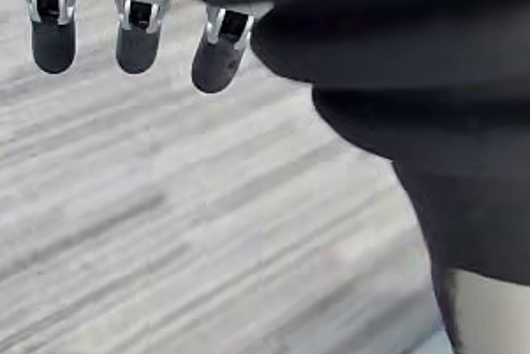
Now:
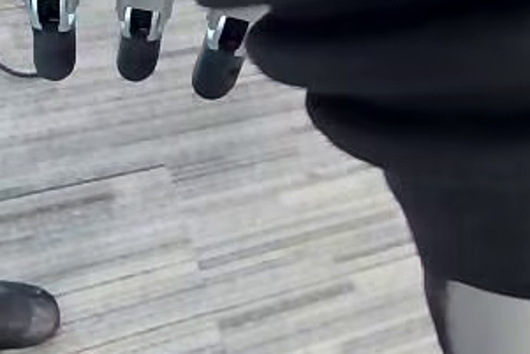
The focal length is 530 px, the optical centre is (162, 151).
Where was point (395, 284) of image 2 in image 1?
out of view
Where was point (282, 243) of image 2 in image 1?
out of view
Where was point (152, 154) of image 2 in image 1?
out of view
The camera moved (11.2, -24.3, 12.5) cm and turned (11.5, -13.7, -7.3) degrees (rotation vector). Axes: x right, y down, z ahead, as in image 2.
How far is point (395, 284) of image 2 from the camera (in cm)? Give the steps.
Same point in image 1: out of view, so can't triangulate
Estimated depth ≈ 66.4 cm
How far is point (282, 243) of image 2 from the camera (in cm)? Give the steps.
Same point in image 1: out of view, so can't triangulate
Estimated depth ≈ 65.2 cm
